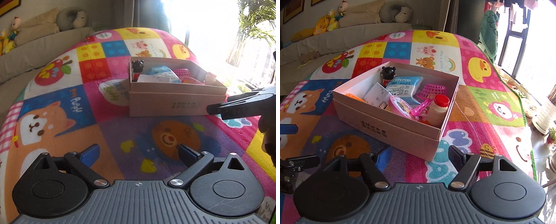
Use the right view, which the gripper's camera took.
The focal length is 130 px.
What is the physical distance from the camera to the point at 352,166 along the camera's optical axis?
7.9 cm

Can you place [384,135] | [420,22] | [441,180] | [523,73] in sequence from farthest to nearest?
[523,73] → [420,22] → [384,135] → [441,180]

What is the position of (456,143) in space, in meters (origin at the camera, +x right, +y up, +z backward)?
(0.065, -0.048, -0.219)

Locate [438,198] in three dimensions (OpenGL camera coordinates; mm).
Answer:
(8, -36, -48)

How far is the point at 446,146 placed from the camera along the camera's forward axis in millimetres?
212

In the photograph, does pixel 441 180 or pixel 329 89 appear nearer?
pixel 441 180

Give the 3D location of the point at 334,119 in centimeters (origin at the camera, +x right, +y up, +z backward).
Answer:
(-17.9, -0.6, -22.9)

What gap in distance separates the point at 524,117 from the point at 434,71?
34.0 cm

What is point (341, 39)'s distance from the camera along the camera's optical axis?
944 millimetres

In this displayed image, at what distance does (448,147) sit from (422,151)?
58mm

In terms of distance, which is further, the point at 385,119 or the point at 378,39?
the point at 378,39

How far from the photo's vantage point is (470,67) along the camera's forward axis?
463mm

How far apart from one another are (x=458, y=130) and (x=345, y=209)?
0.778 ft

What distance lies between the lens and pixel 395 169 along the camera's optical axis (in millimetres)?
172

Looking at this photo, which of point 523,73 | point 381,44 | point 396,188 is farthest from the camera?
point 523,73

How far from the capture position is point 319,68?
38.1cm

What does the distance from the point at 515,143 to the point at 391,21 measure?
129.8 cm

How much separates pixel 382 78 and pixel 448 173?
273 mm

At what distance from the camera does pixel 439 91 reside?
0.272 meters

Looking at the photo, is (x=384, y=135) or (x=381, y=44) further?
(x=381, y=44)

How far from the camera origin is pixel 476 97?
37.2 centimetres

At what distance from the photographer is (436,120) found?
182 millimetres

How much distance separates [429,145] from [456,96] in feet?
0.734
